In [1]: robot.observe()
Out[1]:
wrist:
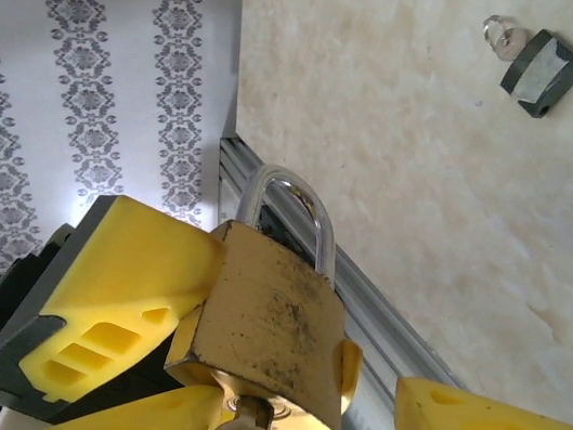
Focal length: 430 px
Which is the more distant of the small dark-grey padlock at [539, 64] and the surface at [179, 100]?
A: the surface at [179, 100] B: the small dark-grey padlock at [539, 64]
A

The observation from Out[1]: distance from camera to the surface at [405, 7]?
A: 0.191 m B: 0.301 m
B

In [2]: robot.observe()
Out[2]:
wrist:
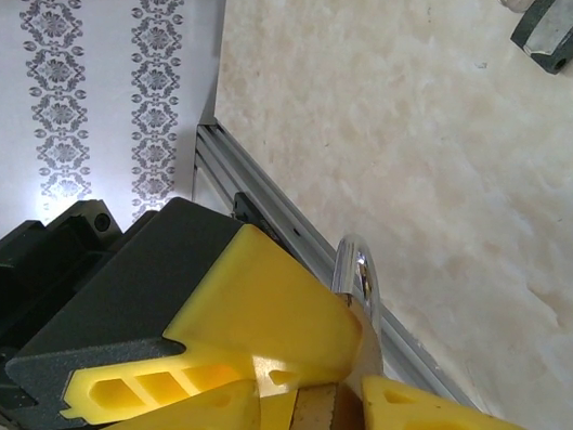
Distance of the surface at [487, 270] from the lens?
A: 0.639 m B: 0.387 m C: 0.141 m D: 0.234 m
D

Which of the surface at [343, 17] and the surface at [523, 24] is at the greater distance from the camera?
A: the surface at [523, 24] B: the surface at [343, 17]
B

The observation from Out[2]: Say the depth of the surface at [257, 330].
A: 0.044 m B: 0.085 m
B

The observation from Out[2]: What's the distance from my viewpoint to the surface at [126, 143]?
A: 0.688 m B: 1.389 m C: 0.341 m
A

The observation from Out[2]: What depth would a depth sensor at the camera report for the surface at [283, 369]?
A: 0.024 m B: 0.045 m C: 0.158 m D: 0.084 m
D

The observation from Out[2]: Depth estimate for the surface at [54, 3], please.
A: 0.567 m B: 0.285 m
A

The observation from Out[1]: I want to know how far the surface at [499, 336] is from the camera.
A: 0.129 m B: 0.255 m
B

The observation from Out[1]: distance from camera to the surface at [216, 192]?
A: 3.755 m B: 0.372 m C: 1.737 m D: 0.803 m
D

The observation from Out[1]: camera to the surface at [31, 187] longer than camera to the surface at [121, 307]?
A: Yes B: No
A

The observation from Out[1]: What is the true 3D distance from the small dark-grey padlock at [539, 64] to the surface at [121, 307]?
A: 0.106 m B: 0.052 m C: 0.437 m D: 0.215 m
D

